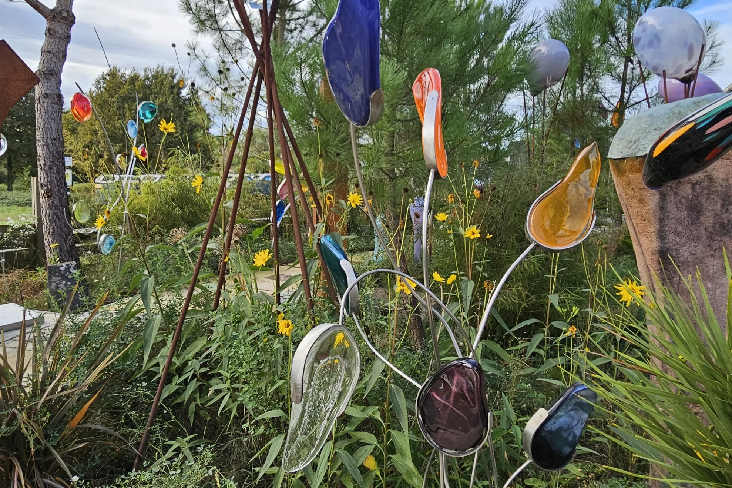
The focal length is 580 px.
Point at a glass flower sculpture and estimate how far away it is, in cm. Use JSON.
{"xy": [319, 391], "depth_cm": 106.4}
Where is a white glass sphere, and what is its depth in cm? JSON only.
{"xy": [669, 43], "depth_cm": 280.3}
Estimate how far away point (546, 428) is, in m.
1.063
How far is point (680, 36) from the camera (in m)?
2.793
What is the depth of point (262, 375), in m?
1.789
